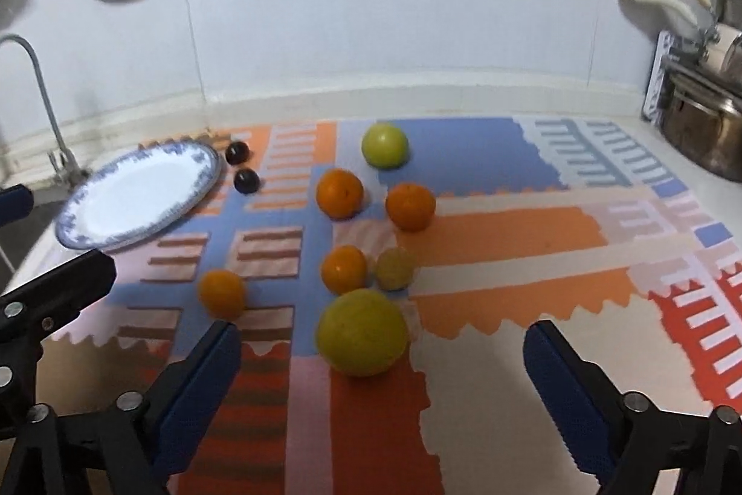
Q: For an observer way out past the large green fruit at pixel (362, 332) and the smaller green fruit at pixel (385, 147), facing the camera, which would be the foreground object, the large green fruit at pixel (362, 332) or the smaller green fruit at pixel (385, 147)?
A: The smaller green fruit
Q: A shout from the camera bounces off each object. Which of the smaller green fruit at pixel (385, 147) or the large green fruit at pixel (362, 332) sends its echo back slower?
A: The smaller green fruit
